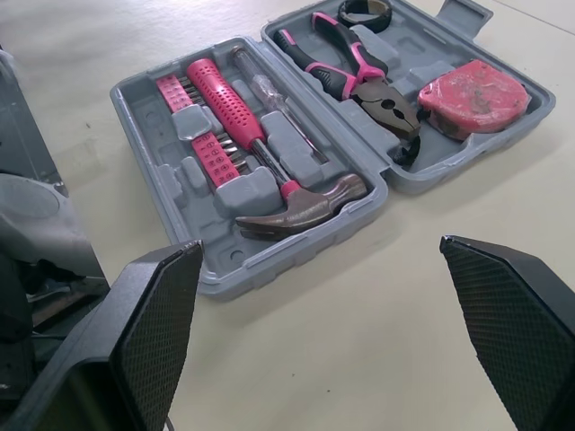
Where in the image do you see the hammer, and how far from the camera (in cm)? If it isn't there, say "null". -> (x=228, y=108), 25 centimetres
Camera-to-pixel (x=30, y=275) range? Round it. -> I'd say 37 centimetres.
how far away is pixel (x=527, y=411) from the camera in this shot
Round it. -> 7 centimetres from the camera.
